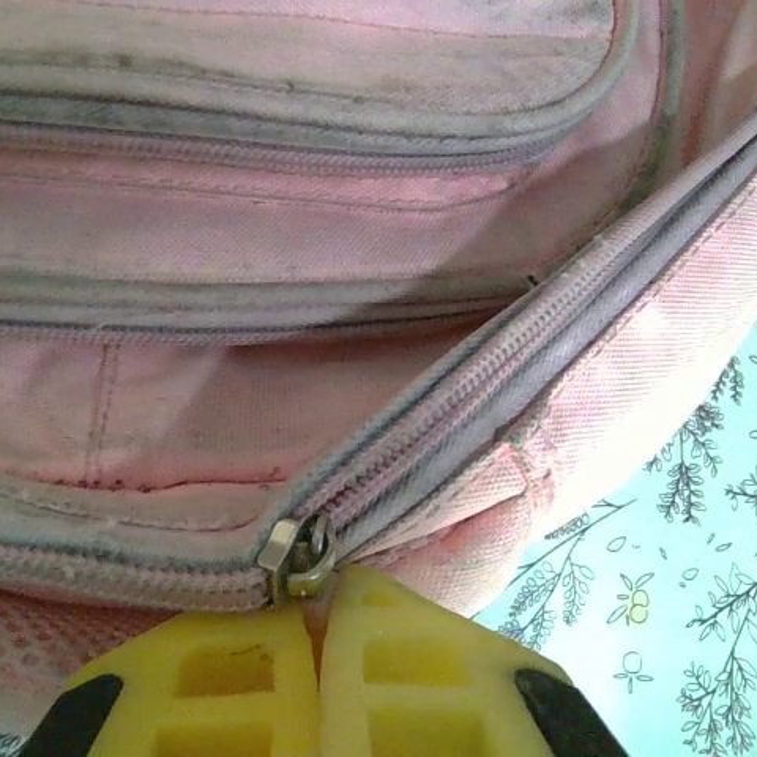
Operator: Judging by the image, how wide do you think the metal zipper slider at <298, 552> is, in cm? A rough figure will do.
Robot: 1 cm.
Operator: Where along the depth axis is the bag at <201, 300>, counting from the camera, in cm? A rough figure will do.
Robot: 12 cm.
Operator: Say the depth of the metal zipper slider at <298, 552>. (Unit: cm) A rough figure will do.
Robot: 8 cm.
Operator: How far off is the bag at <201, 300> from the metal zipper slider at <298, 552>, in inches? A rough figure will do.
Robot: 2 in.
